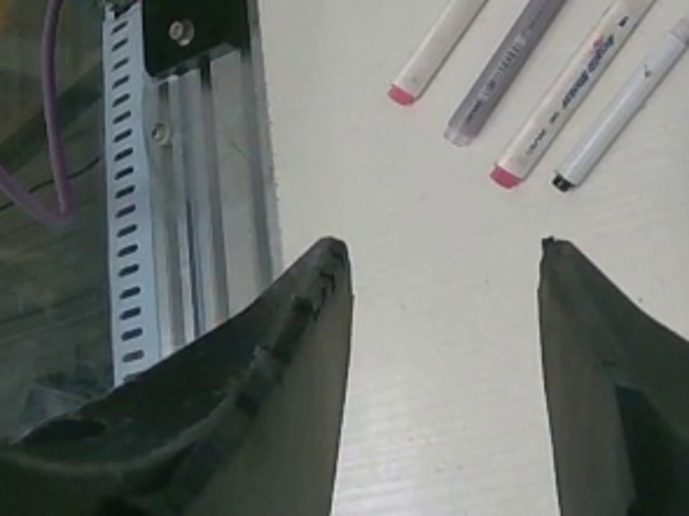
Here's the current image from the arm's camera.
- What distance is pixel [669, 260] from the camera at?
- 31.4 cm
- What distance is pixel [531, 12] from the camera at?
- 34.5 cm
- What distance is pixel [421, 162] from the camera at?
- 38.5 cm
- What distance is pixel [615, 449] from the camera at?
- 8.1 cm
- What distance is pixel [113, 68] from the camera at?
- 53.3 cm
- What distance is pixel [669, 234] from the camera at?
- 31.4 cm
